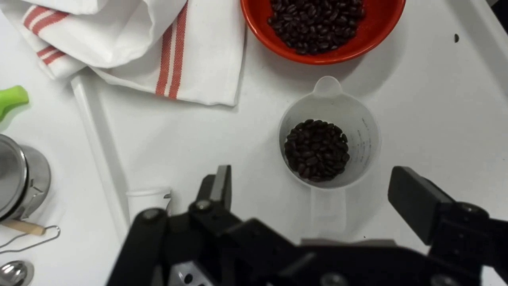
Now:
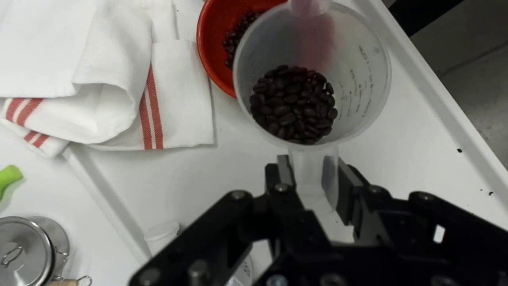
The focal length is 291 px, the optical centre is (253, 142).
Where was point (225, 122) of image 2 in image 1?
[252, 86]
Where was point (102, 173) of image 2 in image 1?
[107, 115]
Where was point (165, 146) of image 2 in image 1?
[178, 96]
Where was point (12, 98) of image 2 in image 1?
[37, 6]
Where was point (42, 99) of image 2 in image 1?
[66, 15]
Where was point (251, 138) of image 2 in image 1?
[277, 109]
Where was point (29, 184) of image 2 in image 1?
[33, 111]
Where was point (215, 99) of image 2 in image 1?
[247, 58]
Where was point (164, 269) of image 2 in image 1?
on the gripper
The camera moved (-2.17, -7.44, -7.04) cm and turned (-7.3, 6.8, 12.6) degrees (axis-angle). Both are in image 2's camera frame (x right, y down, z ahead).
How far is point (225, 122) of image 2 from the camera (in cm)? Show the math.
Match in image 1: (252, 86)
Lens distortion: small
With the camera's turn undone = (252, 86) rotated by (7.3, -6.8, -12.6) degrees = (200, 51)
Disparity in y = 51 - 122 = -71 px
Pixels from centre = 51 - 142 = -91 px
Depth = (focal length * move down - pixels from centre * move ahead) / disparity = (291 * (-7.44) - (-91) * (-7.04)) / (-71) = (-2165.04 - 640.64) / (-71) = -2805.68 / (-71) = 39.5 cm
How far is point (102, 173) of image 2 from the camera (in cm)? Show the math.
Match in image 1: (107, 115)
Lens distortion: small
With the camera's turn undone = (107, 115) rotated by (7.3, -6.8, -12.6) degrees = (52, 114)
Disparity in y = 114 - 173 = -59 px
Pixels from centre = 114 - 142 = -28 px
Depth = (focal length * move down - pixels from centre * move ahead) / disparity = (291 * (-7.44) - (-28) * (-7.04)) / (-59) = (-2165.04 - 197.12) / (-59) = -2362.16 / (-59) = 40.0 cm
